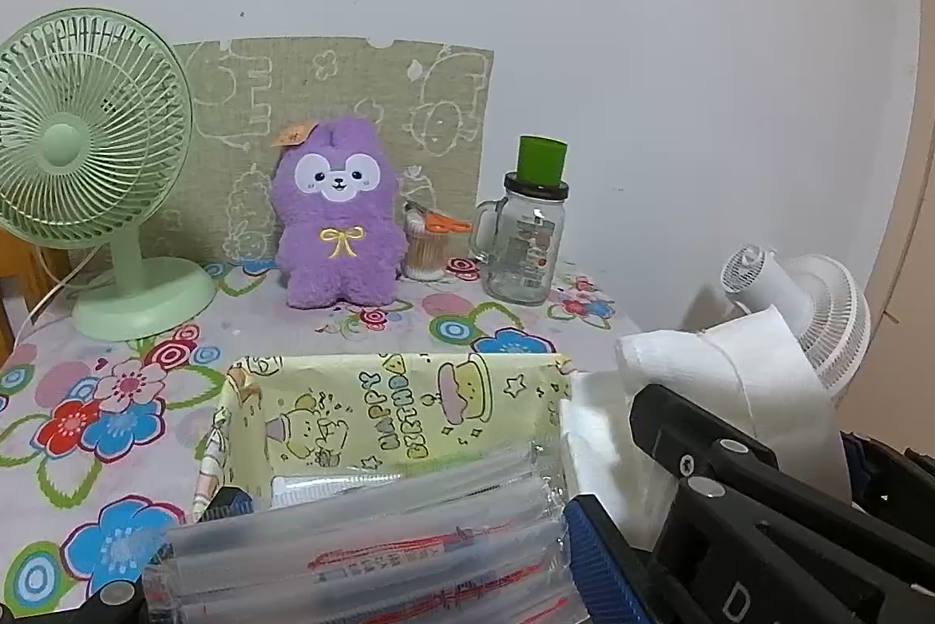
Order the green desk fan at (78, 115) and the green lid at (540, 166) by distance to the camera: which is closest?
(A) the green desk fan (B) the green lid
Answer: A
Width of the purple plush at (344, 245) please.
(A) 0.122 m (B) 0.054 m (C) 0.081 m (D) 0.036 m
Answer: A
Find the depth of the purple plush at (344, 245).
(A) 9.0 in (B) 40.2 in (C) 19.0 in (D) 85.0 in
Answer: C
